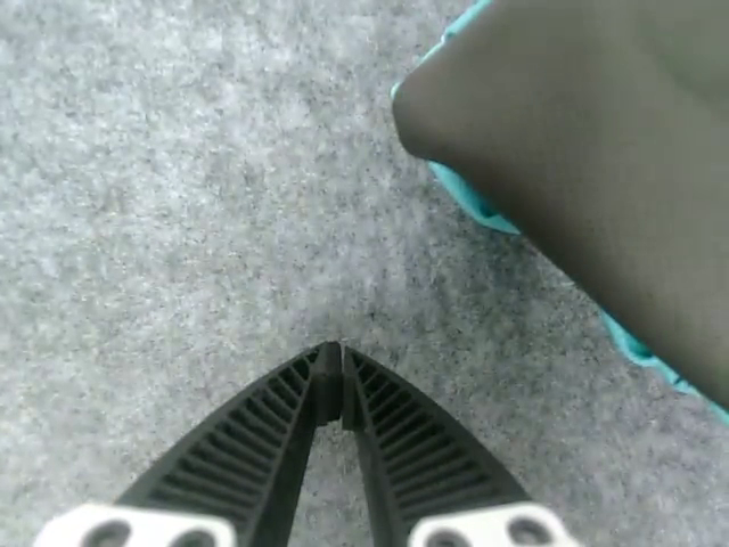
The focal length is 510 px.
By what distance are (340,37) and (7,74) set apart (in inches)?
3.61

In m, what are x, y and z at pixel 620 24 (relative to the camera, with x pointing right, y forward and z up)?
(0.038, 0.080, 0.039)

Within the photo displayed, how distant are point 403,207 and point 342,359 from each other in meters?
0.046

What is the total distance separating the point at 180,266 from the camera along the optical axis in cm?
13.6

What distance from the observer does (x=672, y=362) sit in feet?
0.275

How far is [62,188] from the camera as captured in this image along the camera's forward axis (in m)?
0.136

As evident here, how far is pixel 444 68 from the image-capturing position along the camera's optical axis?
8.9 centimetres

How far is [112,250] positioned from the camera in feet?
0.444

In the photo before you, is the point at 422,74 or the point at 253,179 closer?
the point at 422,74

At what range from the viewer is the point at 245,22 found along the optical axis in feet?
0.482

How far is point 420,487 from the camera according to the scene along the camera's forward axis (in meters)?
0.082

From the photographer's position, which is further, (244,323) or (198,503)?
(244,323)

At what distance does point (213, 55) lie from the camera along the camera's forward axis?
0.475 ft

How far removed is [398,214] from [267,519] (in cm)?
8.7

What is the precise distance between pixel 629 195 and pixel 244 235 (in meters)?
0.095

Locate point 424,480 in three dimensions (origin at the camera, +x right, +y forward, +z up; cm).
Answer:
(0.8, 8.4, -3.3)

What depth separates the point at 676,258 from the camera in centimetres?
7.8

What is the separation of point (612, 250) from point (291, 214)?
8.6cm

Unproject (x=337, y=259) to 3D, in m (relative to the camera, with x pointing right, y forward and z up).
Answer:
(-0.010, 0.140, 0.004)

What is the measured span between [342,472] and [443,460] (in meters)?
0.052

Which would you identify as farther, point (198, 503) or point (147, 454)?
point (147, 454)
